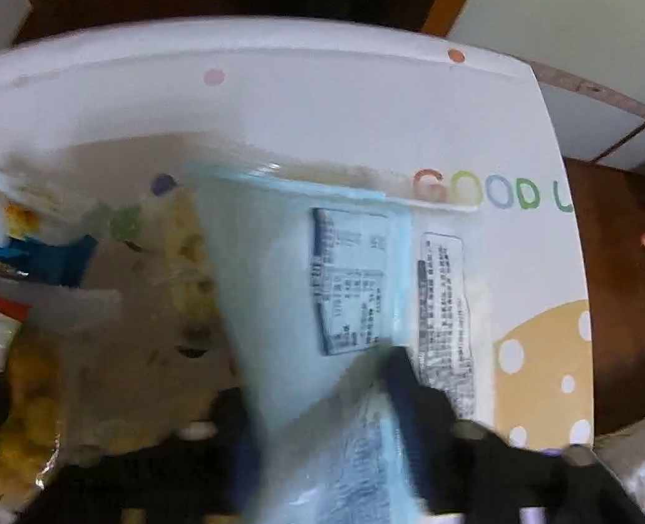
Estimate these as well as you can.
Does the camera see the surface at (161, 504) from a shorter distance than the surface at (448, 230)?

yes

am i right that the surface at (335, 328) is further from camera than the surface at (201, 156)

no

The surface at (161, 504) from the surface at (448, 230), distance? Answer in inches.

6.7 in

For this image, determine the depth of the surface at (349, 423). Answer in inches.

4.3 in

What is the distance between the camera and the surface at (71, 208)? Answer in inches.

4.6 in

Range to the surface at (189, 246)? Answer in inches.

5.4 in

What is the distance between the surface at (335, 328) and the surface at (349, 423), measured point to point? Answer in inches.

1.2 in

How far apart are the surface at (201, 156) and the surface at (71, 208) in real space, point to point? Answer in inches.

3.0 in

